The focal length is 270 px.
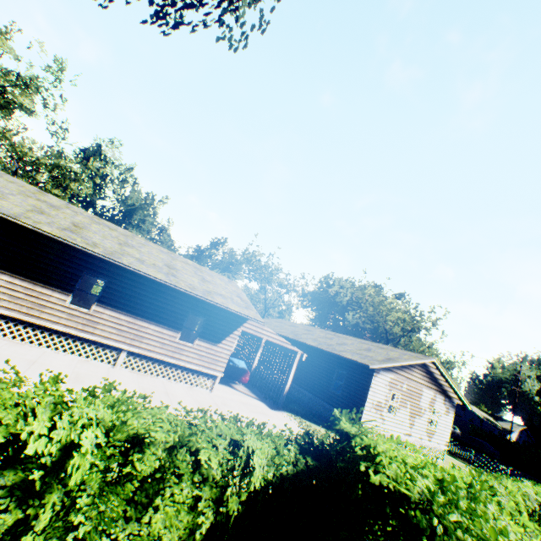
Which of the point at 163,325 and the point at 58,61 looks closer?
the point at 163,325

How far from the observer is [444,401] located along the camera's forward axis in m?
20.7

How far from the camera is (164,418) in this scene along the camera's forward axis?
3.98 m

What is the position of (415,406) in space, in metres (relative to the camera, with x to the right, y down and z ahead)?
(10.16, 9.51, 18.95)

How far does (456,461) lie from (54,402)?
30503 mm

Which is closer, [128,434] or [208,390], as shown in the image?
[128,434]

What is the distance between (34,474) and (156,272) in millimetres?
10479

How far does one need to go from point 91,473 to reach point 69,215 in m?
14.3

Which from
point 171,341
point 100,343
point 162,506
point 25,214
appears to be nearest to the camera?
point 162,506

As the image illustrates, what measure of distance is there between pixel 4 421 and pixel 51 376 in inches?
48.4

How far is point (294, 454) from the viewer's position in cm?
482

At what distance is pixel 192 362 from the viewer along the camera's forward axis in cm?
1414

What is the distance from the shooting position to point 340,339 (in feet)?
79.5

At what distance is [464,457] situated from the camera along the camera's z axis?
84.2ft

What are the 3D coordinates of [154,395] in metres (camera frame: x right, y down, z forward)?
(-4.79, 5.14, 11.14)

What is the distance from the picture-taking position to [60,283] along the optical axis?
11.5 m

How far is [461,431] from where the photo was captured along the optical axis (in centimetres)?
4631

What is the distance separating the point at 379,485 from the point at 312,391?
17.4 meters

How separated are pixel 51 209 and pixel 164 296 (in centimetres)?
683

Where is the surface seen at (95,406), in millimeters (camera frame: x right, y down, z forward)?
(-2458, 1910, 3809)

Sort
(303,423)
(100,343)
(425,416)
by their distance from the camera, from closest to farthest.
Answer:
(100,343)
(303,423)
(425,416)

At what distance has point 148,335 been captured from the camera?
13156 mm

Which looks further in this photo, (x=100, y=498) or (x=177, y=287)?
(x=177, y=287)
